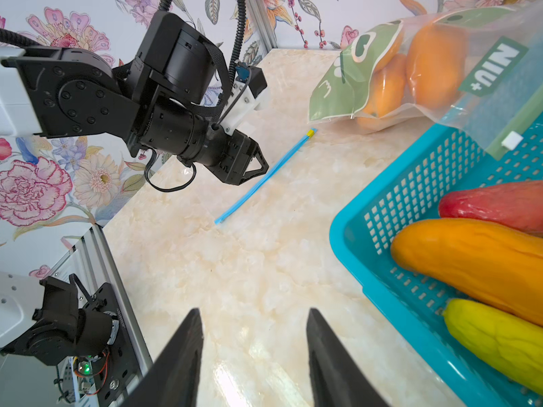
Operator: What's the distance from my viewpoint to pixel [87, 15]?
A) 0.229 m
B) 0.431 m
Robot: B)
Operator: I'm trying to tell which is farther from the camera, pixel [15, 322] or pixel [250, 49].
A) pixel [250, 49]
B) pixel [15, 322]
Robot: A)
Operator: does the camera sit more than 0.32 m from pixel [87, 238]
A) No
B) Yes
Robot: B)
Operator: Is pixel [303, 183] nearer than 0.3 m to the camera or not?
A) Yes
B) No
Robot: B)
